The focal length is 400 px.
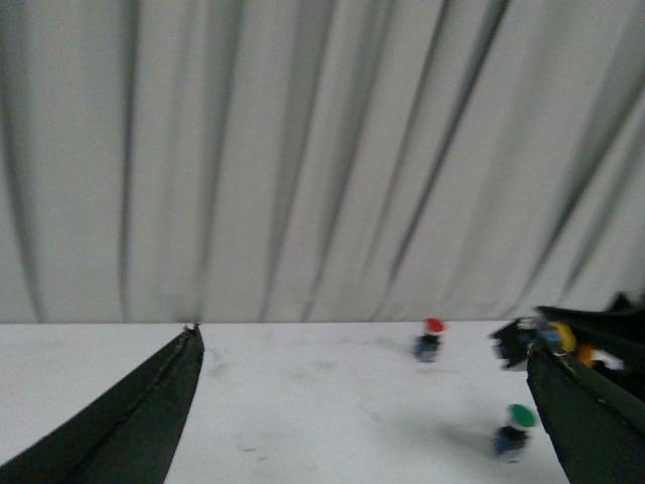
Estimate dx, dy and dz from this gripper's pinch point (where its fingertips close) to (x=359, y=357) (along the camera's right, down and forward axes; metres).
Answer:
(0.054, 0.170, 0.600)

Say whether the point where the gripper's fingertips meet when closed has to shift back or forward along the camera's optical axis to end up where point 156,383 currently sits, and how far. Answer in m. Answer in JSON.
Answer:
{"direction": "back", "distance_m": 0.025}

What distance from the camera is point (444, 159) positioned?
658 mm

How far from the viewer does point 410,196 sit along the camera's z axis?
67.2 cm

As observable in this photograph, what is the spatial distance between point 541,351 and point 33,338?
69.4 centimetres

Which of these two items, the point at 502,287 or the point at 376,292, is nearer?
the point at 376,292

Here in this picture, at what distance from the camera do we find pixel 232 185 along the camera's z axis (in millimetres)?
578

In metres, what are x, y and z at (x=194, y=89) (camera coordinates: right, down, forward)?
(-0.165, -0.203, 0.511)

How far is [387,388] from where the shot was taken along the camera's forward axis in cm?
64.4

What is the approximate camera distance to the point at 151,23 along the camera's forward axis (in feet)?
1.516

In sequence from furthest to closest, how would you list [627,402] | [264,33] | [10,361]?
1. [10,361]
2. [264,33]
3. [627,402]

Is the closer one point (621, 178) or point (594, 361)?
point (594, 361)

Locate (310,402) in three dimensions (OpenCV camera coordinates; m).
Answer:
(-0.018, 0.225, 0.585)

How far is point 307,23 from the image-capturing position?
1.690 ft

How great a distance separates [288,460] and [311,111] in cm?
45.7

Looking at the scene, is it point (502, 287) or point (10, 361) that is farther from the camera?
point (502, 287)

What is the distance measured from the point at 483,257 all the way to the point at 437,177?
0.218 meters

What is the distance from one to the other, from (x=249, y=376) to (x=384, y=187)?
0.358 m

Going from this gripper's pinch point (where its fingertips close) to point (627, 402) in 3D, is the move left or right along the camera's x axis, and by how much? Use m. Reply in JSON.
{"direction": "right", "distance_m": 0.049}

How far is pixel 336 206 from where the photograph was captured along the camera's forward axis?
662 millimetres

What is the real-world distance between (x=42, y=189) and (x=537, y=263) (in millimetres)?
879

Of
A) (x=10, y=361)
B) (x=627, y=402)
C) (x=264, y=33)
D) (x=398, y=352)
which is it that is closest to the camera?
(x=627, y=402)

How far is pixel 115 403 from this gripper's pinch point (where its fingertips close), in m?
0.056

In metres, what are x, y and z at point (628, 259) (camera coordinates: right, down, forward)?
(0.677, 0.026, 0.882)

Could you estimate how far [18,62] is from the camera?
0.457 m

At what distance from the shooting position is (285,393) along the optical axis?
0.591m

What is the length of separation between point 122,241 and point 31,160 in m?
0.153
